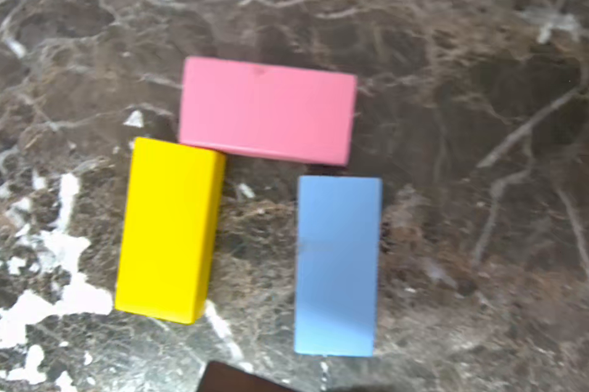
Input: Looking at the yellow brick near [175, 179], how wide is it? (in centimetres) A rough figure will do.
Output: about 3 centimetres
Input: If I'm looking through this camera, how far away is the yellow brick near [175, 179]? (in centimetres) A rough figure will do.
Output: about 15 centimetres
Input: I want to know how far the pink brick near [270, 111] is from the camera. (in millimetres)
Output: about 144 millimetres
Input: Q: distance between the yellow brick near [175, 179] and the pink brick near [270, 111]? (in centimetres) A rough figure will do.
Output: about 4 centimetres
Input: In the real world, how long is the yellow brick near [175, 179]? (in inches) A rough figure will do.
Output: about 2 inches
